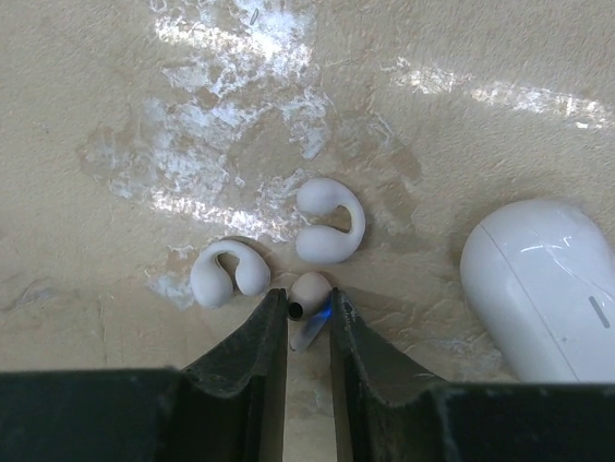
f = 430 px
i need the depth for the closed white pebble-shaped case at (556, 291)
about 111 mm

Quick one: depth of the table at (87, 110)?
about 160 mm

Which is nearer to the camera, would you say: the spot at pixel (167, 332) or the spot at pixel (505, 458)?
the spot at pixel (505, 458)

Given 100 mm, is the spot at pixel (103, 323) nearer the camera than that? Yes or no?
no

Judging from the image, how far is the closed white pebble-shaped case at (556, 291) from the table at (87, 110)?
about 166 mm

